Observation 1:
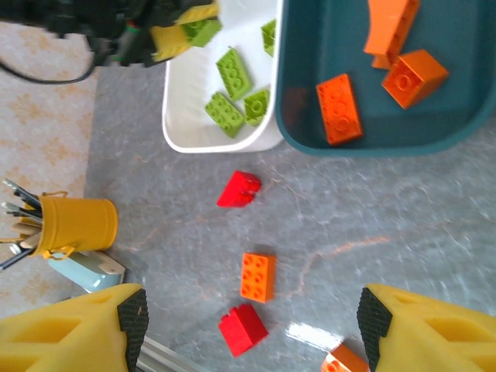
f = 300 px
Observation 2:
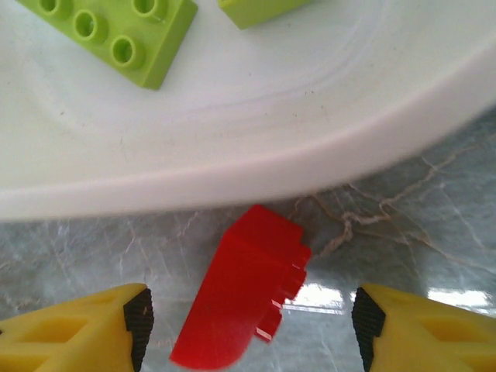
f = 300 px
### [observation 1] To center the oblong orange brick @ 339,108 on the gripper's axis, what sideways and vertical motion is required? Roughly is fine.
0.09 metres right, then 0.01 metres up

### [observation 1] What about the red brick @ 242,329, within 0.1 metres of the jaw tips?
no

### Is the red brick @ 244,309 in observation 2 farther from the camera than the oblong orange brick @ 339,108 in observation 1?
no

